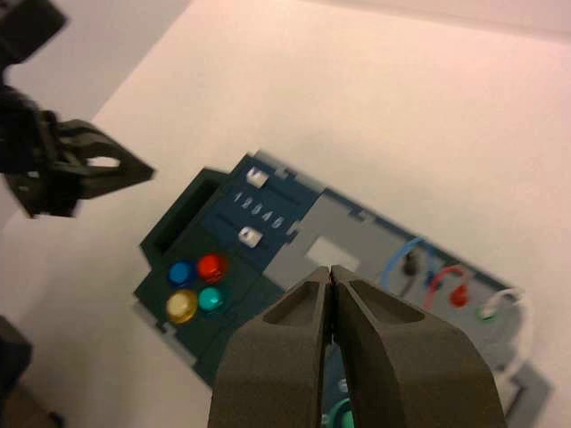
Operator: For the box at pixel 232,302 and the point at 106,68, which is farther from the camera?
Robot: the point at 106,68
Operator: For the point at 405,283 and the point at 162,52, which is farther from the camera?
Robot: the point at 162,52
Operator: For the point at 171,403 and the point at 268,28, which is farther from the camera?
Robot: the point at 268,28
Operator: For the point at 395,172 and the point at 162,327, which is farther from the camera?
Robot: the point at 395,172
Operator: Straight-line distance, the point at 106,68 to the box at pixel 232,302? In mm, please. Roughly is fine. Write numbers in words.
Robot: five hundred forty-seven millimetres
